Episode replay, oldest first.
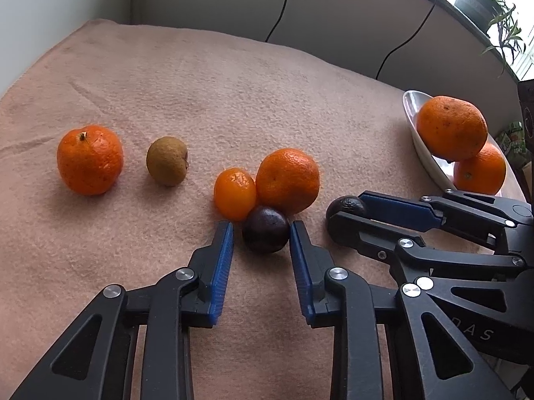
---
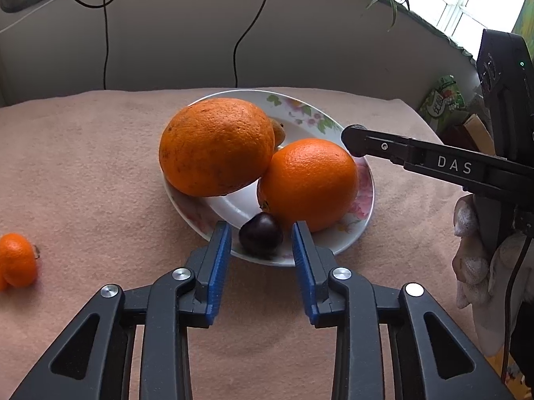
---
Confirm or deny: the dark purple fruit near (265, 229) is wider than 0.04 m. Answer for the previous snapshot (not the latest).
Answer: no
